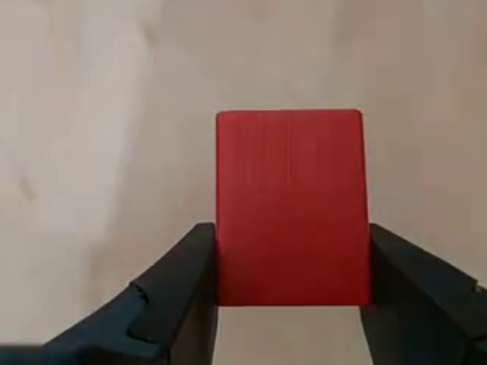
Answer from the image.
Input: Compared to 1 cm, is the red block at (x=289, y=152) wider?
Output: Yep
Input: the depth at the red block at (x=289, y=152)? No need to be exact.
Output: Depth: 9 cm.
